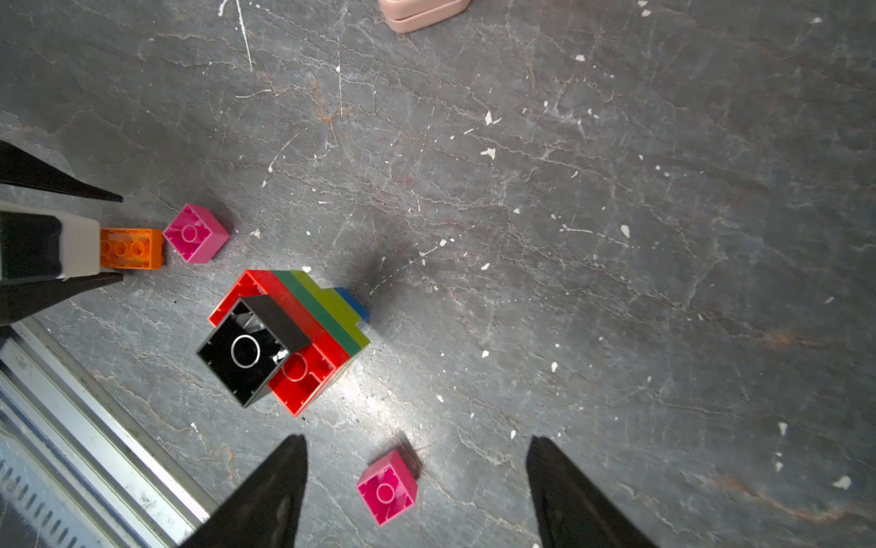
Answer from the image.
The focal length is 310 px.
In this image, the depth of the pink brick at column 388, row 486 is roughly 23 cm.
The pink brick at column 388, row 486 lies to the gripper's left.
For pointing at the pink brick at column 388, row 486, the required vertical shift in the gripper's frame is down.
